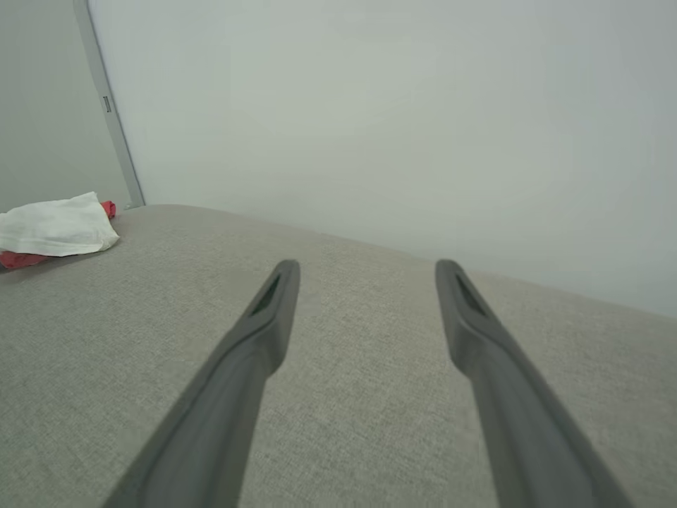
In camera coordinates, the spot at [405, 58] has a depth of 46.6 cm.
Measured point to point, the spot at [405, 58] and the spot at [37, 40] are 79.8 cm apart.
The spot at [357, 427] has a depth from the camera of 19.6 cm.
The range from the camera to the spot at [37, 40] is 73.4 cm.
The estimated depth of the spot at [103, 461] from the camera is 19.1 cm.
Taking depth into account, the spot at [417, 200] and the spot at [357, 427] are 40.5 cm apart.
The scene depth at the spot at [417, 200] is 53.8 cm.
